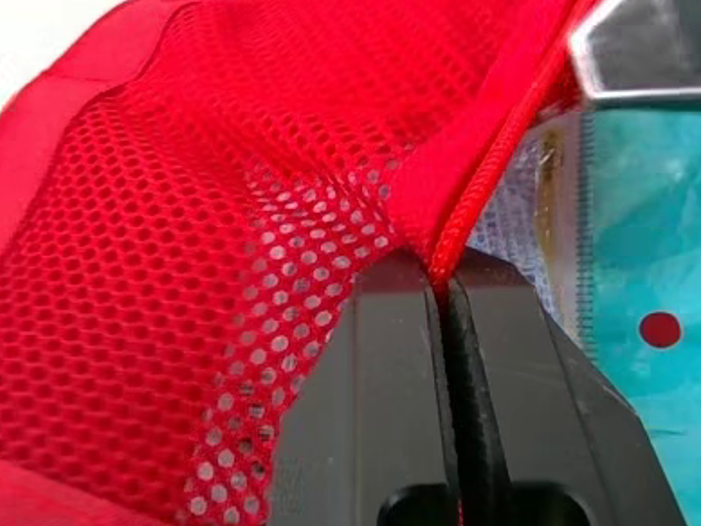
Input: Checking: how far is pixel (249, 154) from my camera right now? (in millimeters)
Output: 122
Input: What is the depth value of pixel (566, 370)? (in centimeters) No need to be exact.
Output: 7
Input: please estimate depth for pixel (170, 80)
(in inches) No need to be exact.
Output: 5
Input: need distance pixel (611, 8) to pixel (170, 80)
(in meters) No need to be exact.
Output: 0.09
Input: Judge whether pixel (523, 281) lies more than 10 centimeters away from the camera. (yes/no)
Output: No.
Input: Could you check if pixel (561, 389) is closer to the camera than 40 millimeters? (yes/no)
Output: No.
